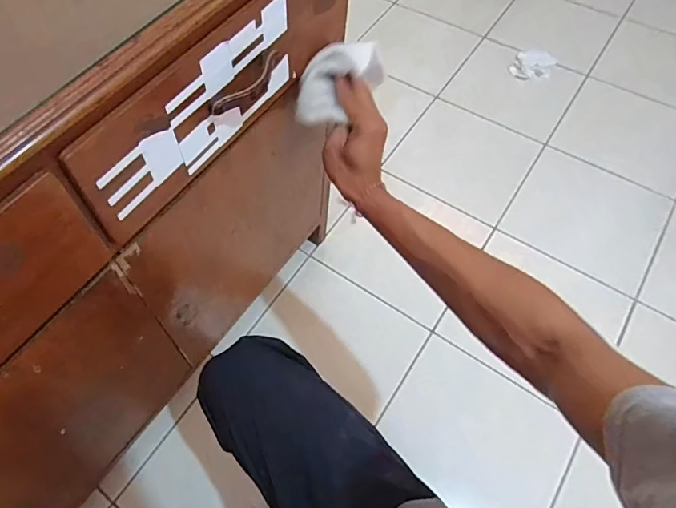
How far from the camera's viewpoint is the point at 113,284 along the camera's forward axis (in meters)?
0.45

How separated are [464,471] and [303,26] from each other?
791 mm

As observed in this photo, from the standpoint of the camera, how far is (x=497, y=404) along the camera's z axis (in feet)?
2.92

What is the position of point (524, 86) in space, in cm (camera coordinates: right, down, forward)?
(49.7, -45.9, 133.6)

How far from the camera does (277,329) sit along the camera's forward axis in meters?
0.96

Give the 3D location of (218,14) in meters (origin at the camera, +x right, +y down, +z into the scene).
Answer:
(-0.097, -0.193, 0.360)

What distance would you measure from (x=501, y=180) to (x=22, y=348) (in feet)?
3.70

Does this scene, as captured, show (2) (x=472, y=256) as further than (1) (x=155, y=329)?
No

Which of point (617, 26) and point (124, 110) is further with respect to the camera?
point (617, 26)

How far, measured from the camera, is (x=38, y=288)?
1.180ft

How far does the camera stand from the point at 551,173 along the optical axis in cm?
117.7

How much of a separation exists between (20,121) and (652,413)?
0.42 metres

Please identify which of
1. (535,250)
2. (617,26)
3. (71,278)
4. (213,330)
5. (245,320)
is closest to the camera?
(71,278)

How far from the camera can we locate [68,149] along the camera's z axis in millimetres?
313

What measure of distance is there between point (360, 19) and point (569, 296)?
39.49 inches

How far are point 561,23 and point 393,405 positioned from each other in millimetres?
1332

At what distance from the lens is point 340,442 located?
55.1cm

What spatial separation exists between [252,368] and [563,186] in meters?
0.92

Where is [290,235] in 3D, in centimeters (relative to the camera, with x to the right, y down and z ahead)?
(-9.2, -3.4, 85.7)

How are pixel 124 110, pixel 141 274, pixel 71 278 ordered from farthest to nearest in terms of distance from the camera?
pixel 141 274 > pixel 71 278 > pixel 124 110

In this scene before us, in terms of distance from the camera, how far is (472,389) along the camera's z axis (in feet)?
3.00

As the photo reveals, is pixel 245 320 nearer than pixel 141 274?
No

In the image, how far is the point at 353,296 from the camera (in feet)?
3.32
